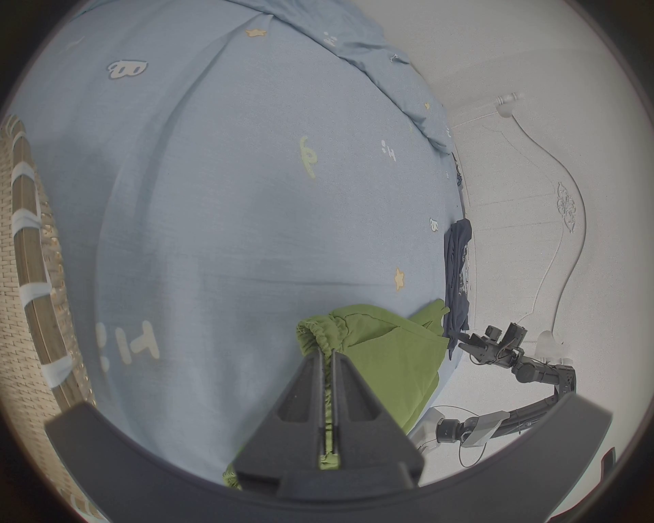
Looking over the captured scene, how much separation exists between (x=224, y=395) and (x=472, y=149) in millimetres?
1314

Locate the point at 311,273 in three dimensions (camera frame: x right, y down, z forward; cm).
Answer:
(-1.5, 1.1, 17.2)

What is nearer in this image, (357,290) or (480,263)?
(357,290)

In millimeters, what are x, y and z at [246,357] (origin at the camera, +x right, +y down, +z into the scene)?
(-66, 78, 126)

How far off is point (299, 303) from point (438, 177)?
633mm

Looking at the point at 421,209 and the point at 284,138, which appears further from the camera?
the point at 421,209

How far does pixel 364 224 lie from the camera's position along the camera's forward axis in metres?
0.230

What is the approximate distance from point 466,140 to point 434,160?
1.966 ft

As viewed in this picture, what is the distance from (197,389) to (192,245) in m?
0.111

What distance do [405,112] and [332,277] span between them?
1.787 ft

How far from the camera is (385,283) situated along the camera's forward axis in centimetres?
25.3

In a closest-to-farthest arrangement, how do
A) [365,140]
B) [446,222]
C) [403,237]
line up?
1. [365,140]
2. [403,237]
3. [446,222]

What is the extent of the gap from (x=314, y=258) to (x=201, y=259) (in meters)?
0.101

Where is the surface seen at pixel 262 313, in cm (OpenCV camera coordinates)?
(-5.3, 4.3, 13.9)

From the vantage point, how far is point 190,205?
0.349 feet

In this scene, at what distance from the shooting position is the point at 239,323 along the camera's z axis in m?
0.126

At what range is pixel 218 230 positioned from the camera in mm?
120

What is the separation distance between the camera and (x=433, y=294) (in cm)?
38.9

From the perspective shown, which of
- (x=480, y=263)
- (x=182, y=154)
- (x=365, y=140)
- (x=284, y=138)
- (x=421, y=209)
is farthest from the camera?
(x=480, y=263)

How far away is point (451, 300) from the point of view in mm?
473

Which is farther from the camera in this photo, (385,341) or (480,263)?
(480,263)

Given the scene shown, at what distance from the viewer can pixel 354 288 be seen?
8.26 inches

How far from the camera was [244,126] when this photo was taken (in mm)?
131
